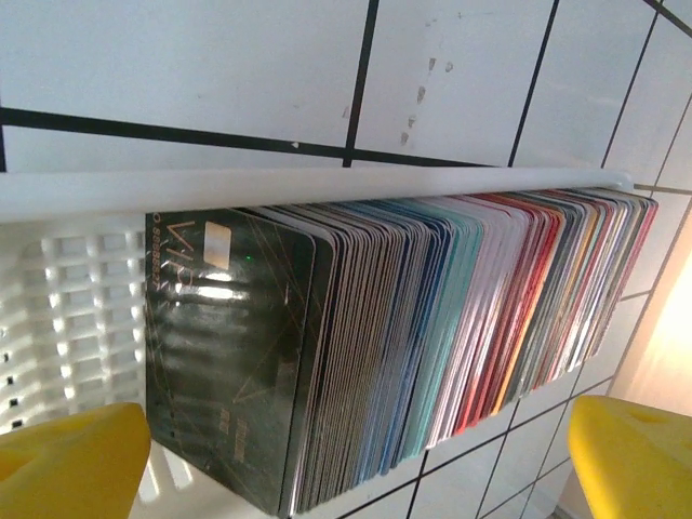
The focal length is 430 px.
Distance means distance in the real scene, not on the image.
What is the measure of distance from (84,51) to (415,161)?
11.6 centimetres

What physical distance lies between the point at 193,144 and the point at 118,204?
0.05 m

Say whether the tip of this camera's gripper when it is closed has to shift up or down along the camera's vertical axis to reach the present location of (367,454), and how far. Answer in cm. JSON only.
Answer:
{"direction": "down", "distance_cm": 2.2}

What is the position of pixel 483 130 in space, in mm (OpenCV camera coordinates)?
(62, -60, 190)

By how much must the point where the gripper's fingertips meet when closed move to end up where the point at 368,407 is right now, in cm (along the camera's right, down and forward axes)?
(0.4, 0.5, 2.5)

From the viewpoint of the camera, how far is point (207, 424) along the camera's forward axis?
0.12 meters

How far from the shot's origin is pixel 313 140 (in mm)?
142

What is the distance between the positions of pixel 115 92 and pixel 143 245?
40 mm

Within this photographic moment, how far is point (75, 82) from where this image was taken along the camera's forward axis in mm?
100

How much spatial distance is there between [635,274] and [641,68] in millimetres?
194

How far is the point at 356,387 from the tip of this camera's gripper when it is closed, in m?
0.02

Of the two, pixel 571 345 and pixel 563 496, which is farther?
pixel 563 496

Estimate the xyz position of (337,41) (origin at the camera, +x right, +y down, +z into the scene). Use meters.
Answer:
(-0.002, -0.070, 0.135)

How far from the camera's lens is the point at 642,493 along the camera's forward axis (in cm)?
6.9

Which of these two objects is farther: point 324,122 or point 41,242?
point 324,122

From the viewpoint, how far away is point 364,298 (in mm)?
102

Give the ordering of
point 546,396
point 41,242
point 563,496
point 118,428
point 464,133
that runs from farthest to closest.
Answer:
point 563,496, point 546,396, point 464,133, point 41,242, point 118,428

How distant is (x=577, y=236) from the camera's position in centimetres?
15.7

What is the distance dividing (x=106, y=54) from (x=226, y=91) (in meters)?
0.03

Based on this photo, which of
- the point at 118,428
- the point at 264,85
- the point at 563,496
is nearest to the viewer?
the point at 118,428

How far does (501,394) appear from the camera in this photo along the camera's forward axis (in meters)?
0.17

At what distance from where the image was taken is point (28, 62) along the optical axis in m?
0.09

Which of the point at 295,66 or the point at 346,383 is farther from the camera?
the point at 295,66

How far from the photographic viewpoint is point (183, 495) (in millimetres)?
125

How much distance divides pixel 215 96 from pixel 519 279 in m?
0.11

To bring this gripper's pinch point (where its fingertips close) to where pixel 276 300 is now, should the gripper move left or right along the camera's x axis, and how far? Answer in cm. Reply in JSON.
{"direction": "left", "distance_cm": 1.8}

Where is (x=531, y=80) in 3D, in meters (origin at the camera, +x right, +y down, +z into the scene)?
(0.086, -0.085, 0.197)
